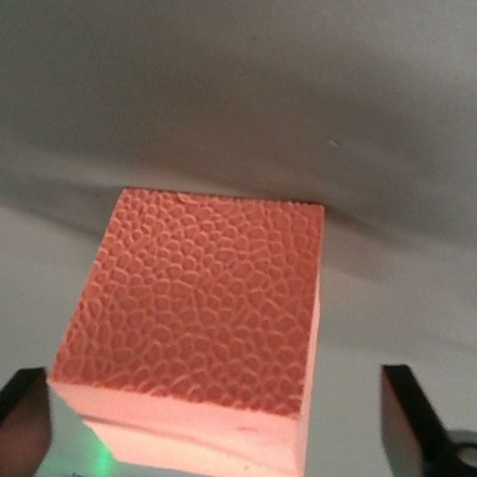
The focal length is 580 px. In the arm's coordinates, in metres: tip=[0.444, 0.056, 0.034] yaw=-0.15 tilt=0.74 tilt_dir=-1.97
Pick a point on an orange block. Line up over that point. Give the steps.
Orange block: pixel (199, 316)
Where the gripper would land: (216, 376)
Error right in the image: about -0.001 m
Error up in the image: about 0.036 m
Image right, in the arm's axes = (cos(yaw), sin(yaw)) = (cos(-0.15), sin(-0.15)) = (0.989, -0.149)
Image up, in the arm's axes = (-sin(yaw), cos(yaw)) = (0.149, 0.989)
Move = error right * image right + error up * image up = -0.001 * (0.989, -0.149) + 0.036 * (0.149, 0.989) = (0.004, 0.036) m
Goal = tip + move = (0.444, 0.056) + (0.004, 0.036) = (0.448, 0.092) m
Distance to move = sqrt(0.004^2 + 0.036^2) = 0.036 m
Lined up before moving (within 0.02 m)? 0.036 >= 0.02, so no
